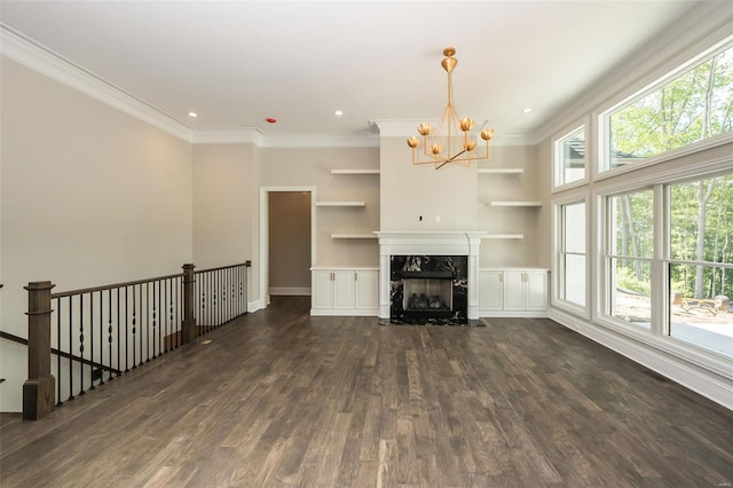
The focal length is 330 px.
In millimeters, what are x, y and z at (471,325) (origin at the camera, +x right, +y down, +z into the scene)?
(1559, 1218, 4930)

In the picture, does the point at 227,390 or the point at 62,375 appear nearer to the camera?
the point at 227,390

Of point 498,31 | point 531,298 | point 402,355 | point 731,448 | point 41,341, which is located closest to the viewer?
point 731,448

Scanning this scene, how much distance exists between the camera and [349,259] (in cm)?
611

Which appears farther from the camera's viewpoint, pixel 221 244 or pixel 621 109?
pixel 221 244

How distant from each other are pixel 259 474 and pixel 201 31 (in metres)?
3.44

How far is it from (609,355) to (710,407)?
45.2 inches

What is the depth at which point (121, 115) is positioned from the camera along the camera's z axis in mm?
4367

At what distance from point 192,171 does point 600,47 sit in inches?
235

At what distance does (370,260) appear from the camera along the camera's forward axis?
6082 millimetres

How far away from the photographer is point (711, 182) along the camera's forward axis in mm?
2770

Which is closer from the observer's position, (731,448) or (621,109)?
(731,448)

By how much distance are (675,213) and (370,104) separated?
360 cm

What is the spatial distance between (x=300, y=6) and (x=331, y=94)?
163 cm

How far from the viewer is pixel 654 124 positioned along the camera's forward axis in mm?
3348

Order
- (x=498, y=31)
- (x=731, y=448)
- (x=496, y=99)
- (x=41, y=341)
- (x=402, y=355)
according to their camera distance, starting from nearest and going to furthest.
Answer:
1. (x=731, y=448)
2. (x=41, y=341)
3. (x=498, y=31)
4. (x=402, y=355)
5. (x=496, y=99)

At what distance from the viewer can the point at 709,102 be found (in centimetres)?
278

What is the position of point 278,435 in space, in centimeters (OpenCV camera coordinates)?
(-57, 125, 216)

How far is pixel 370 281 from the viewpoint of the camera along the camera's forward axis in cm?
555

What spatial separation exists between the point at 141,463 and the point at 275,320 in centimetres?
346

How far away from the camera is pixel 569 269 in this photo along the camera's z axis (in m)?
5.05

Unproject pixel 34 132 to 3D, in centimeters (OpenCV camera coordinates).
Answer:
(-331, -111, 331)

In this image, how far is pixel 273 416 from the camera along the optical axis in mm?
2396
